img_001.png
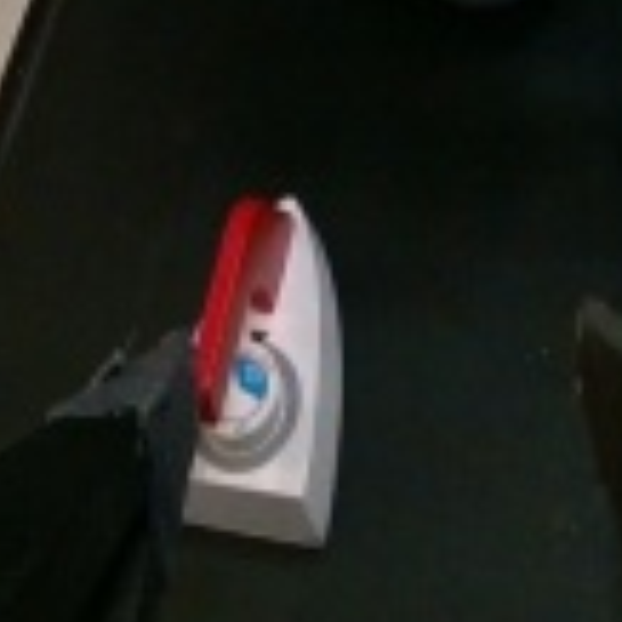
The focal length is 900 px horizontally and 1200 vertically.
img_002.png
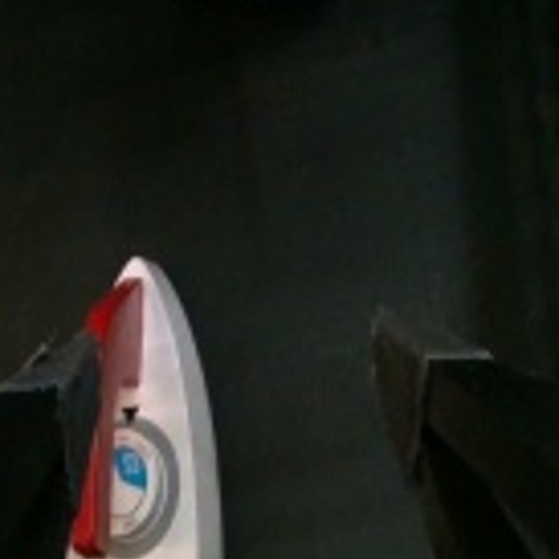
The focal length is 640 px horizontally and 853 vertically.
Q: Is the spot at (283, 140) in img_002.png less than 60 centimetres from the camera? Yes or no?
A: Yes.
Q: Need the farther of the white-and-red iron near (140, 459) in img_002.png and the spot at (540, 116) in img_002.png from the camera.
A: spot at (540, 116) in img_002.png
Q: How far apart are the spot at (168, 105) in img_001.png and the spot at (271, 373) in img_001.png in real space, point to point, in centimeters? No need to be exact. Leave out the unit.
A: 19
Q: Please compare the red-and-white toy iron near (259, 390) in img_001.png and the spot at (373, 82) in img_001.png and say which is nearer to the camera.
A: red-and-white toy iron near (259, 390) in img_001.png
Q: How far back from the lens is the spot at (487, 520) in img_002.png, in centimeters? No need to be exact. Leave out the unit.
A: 12
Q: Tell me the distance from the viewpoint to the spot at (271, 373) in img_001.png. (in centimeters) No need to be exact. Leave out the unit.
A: 35
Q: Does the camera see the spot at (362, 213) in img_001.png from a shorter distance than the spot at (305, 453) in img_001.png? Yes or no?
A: No.
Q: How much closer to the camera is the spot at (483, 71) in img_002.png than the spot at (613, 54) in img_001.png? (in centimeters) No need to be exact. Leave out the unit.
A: 11
